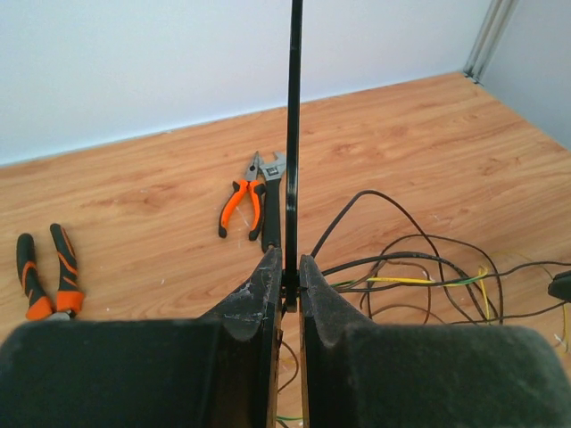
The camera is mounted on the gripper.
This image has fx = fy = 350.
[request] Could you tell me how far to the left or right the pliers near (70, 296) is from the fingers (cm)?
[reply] 24.3cm to the left.
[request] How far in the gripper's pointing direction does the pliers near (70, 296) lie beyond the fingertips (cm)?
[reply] Roughly 8.9cm ahead of the tips.
